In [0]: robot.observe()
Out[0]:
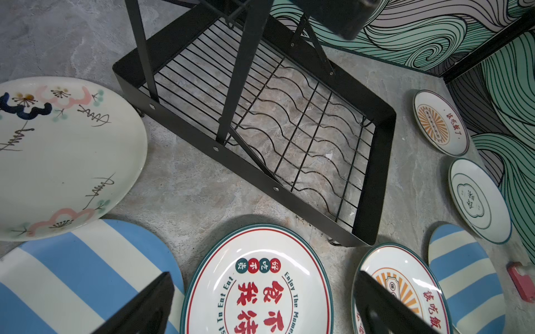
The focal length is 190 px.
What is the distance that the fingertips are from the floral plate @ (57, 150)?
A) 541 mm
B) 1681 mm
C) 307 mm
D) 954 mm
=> C)
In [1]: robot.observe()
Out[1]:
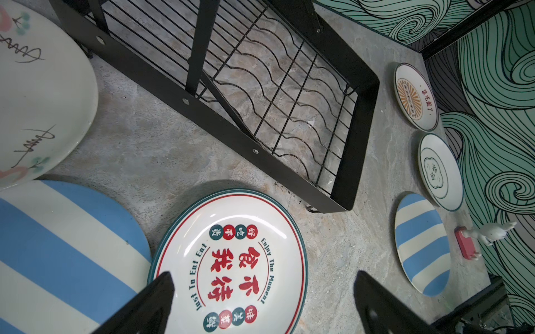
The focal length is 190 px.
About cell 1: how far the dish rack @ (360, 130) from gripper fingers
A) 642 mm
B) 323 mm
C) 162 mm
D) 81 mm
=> B)
